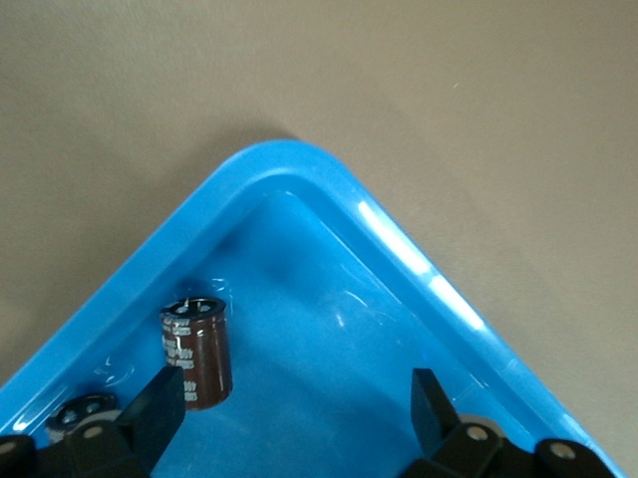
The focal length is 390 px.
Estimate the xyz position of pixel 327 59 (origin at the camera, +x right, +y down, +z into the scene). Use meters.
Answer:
(0.002, -0.085, 0.178)

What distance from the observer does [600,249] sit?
0.735ft

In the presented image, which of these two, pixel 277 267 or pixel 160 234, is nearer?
pixel 160 234

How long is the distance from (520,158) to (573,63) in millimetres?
53

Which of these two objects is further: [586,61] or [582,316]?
[582,316]

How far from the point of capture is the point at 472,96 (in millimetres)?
192

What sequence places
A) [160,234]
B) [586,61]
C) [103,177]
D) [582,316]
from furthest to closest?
[582,316], [586,61], [103,177], [160,234]

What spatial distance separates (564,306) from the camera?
229 millimetres

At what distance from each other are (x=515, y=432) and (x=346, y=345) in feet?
0.418

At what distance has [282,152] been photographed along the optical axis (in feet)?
0.500

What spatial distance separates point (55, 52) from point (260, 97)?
0.087 metres

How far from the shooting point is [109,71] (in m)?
0.166

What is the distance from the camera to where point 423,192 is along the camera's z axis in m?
0.199

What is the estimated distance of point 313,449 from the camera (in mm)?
222

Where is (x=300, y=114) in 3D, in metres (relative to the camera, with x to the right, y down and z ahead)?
(-0.010, -0.061, 0.182)

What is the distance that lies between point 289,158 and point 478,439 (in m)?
0.114

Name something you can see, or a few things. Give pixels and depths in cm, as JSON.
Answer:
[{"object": "brown electrolytic capacitor", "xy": [197, 354], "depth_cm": 16.8}]

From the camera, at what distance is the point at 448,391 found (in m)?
0.225
